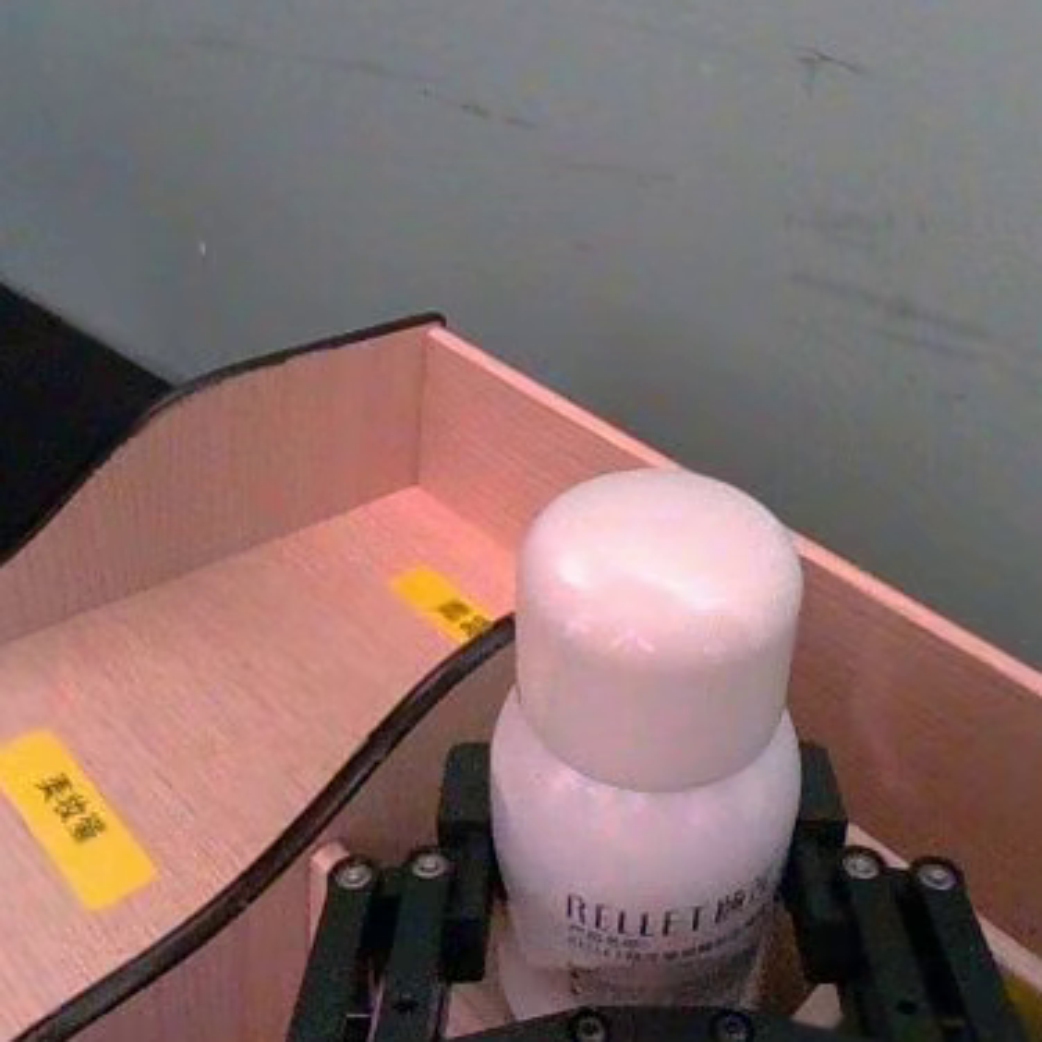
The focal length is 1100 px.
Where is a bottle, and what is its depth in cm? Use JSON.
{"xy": [644, 769], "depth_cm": 12.6}
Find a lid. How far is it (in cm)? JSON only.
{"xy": [658, 577], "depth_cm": 12.1}
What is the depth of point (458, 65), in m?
0.37
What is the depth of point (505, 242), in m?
0.38
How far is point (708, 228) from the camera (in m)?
0.33
